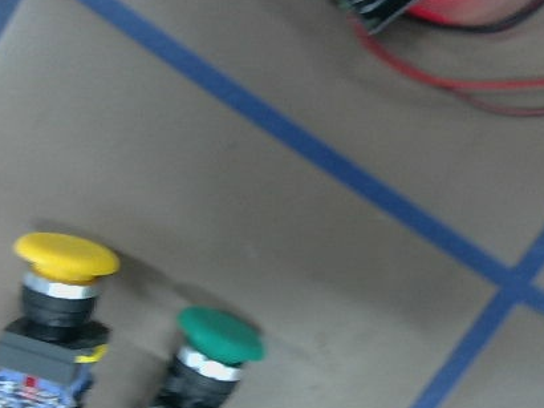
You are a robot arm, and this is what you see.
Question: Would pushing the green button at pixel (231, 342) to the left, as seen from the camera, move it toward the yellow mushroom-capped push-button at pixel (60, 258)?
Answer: yes

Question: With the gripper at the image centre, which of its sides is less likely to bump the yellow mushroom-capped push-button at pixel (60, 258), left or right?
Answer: right

